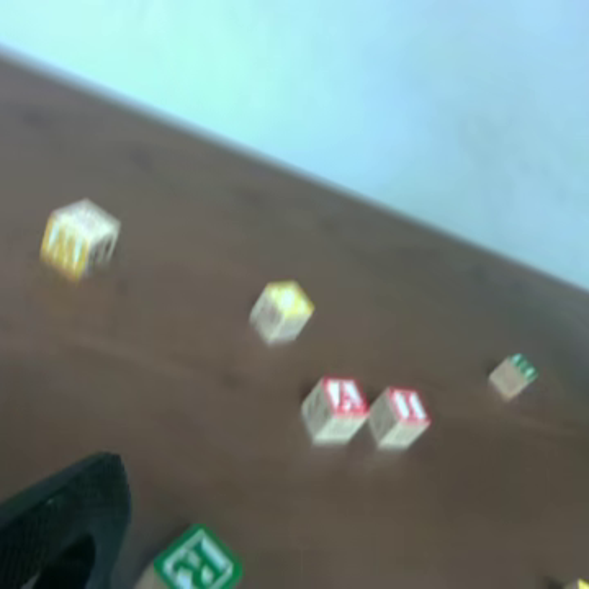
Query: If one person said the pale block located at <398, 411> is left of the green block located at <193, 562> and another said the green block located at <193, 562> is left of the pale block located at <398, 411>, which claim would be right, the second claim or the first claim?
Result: the second claim
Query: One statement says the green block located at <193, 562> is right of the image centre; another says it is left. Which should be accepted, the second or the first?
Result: the second
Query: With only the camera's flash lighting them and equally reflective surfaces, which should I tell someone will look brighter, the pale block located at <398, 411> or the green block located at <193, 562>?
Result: the green block
